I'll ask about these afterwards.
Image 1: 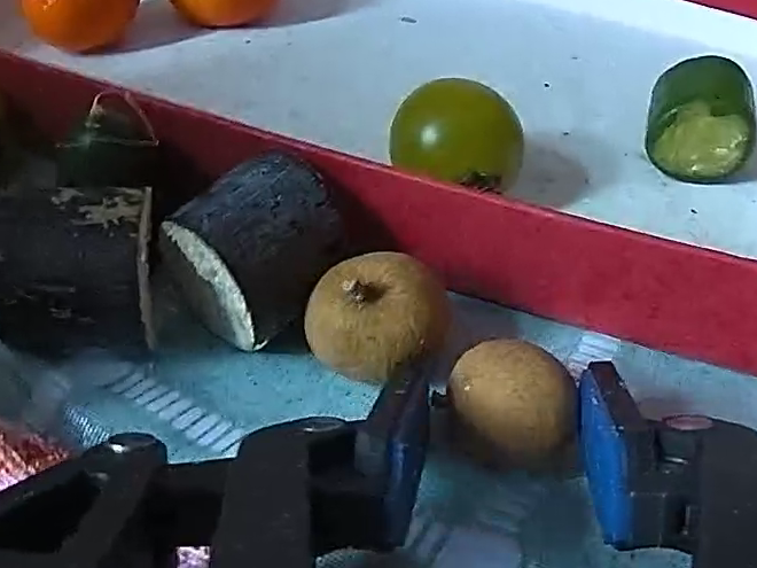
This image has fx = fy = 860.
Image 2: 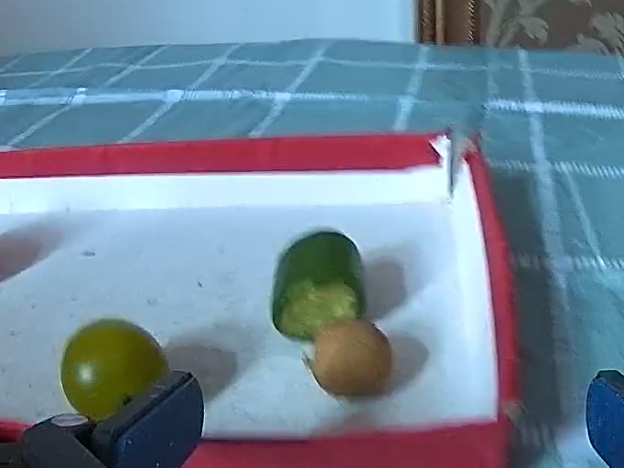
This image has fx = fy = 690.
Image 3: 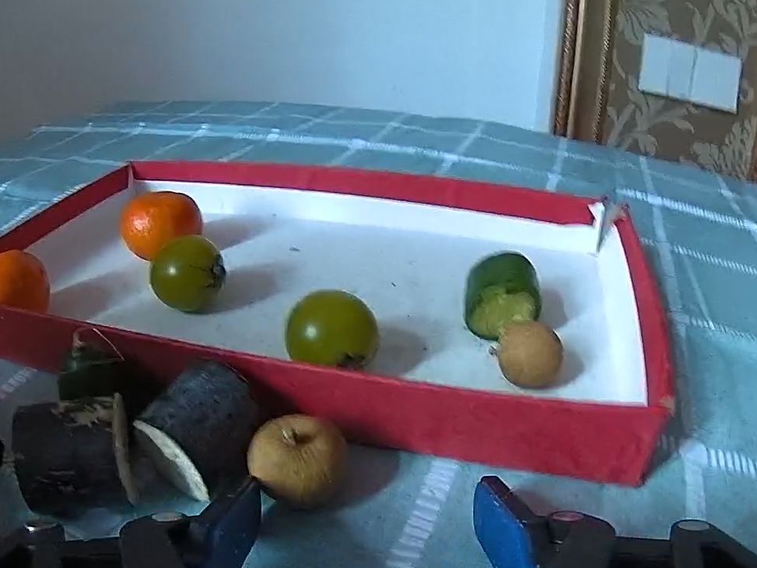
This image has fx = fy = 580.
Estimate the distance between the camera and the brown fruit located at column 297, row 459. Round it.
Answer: Approx. 16 centimetres
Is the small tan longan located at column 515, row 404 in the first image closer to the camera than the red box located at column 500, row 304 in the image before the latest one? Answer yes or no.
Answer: Yes
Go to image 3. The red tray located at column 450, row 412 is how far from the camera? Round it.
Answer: Approx. 17 centimetres
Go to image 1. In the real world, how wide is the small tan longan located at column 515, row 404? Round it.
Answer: Approx. 2 centimetres
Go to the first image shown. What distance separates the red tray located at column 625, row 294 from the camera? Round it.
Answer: Approx. 19 centimetres
